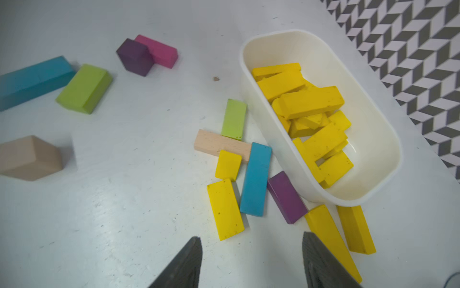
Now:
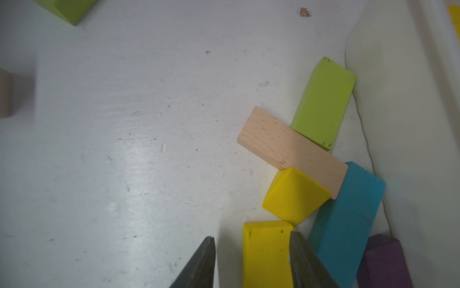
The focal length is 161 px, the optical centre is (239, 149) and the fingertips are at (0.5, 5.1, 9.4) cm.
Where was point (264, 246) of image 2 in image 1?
[217, 190]
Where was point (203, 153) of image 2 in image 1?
[178, 160]
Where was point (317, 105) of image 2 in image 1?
[229, 121]
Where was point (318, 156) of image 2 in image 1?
[235, 144]
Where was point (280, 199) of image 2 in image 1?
[221, 168]
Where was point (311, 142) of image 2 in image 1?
[231, 138]
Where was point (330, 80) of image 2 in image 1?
[233, 108]
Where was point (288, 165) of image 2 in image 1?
[221, 150]
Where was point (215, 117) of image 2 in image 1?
[180, 140]
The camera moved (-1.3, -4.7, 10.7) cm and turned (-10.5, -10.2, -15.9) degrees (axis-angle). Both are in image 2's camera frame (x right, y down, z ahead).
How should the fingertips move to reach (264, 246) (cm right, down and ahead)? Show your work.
In image 1: (217, 190)
Lens distortion: small
With the camera's turn undone = (217, 190) rotated by (10.5, 10.2, 15.9) degrees = (240, 156)
Parallax in y = 156 − 246 = -90 px
Pixels from centre = 156 − 149 = 7 px
Depth = (focal length × move down − pixels from centre × move ahead) ÷ parallax = (161 × (-4.7) − 7 × 10.7) ÷ (-90) = (-756.7 − 74.9) ÷ (-90) = -831.6 ÷ (-90) = 9.2 cm
Right of the camera ≈ 1.4 cm
Down from the camera ≈ 5.2 cm
Offset = (right, down, depth) − fingertips = (1.4, 5.2, 9.2) − (0.5, 5.1, 9.4) = (0.9, 0.1, -0.2) cm
Is that point where the fingertips would close? yes
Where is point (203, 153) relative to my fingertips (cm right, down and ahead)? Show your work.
In image 1: (178, 160)
Lens distortion: small
With the camera's turn undone = (178, 160) rotated by (10.5, 10.2, 15.9) degrees = (212, 118)
Parallax in y = 118 − 153 = -35 px
Pixels from centre = 118 − 149 = -31 px
Depth = (focal length × move down − pixels from centre × move ahead) ÷ parallax = (161 × (-4.7) − (-31) × 10.7) ÷ (-35) = (-756.7 − (-331.7)) ÷ (-35) = -425 ÷ (-35) = 12.1 cm
Right of the camera = (x − centre x) × depth ÷ focal length = (203 − 239) × 12.1 ÷ 161 = -2.7 cm
Down from the camera = (y − centre y) × depth ÷ focal length = (153 − 149) × 12.1 ÷ 161 = 0.3 cm
Offset = (right, down, depth) − fingertips = (-2.7, 0.3, 12.1) − (0.5, 5.1, 9.4) = (-3.2, -4.8, 2.7) cm
Is that point where the fingertips would close? no
